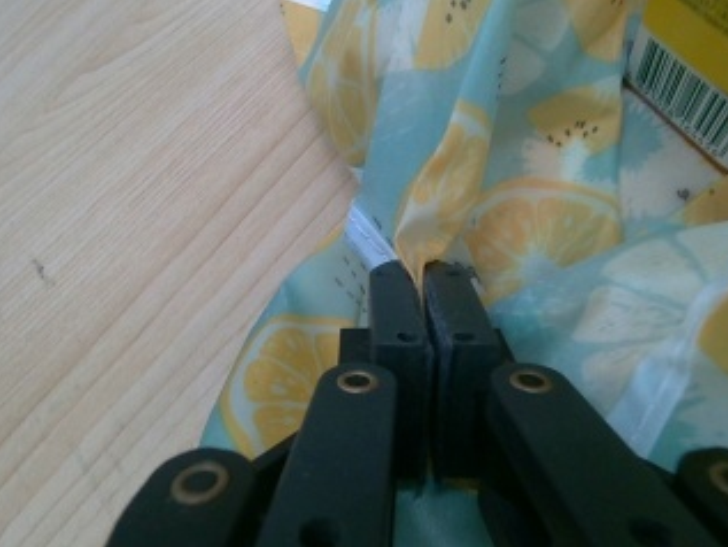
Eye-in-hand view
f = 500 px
Query: how far is point (102,483) from point (304,65) in real life
Result: 14.5 cm
Query: Using depth, how far is point (24,424) from point (198,168)?
Result: 10.2 cm
Query: How far does the camera sit from point (198,168)?
Result: 17.7 cm
Query: Need to know how much deeper point (79,306) is than point (102,483).
Result: 2.4 cm
